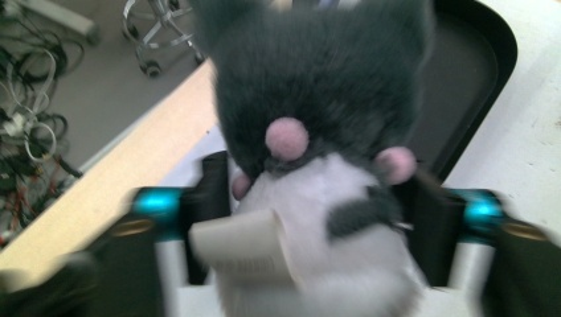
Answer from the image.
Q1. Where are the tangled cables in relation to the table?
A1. The tangled cables are on the floor next to the table.

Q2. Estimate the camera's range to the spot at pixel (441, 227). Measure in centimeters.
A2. 8.0 cm

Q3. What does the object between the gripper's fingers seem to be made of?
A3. It seems to be made of soft, furry plush fabric.

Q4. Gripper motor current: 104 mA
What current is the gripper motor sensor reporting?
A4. 104 mA

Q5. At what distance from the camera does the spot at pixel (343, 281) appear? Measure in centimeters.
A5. 7.4 cm

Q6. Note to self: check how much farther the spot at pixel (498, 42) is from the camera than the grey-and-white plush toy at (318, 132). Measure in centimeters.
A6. 22.7 cm

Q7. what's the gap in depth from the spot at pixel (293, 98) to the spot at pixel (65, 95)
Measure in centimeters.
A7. 103.3 cm

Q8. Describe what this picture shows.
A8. A blurry grey and white plush toy with pink details and a white tag is between the black fingers of a gripper, with a black tray on a light tabletop behind it and tangled cables on the floor.

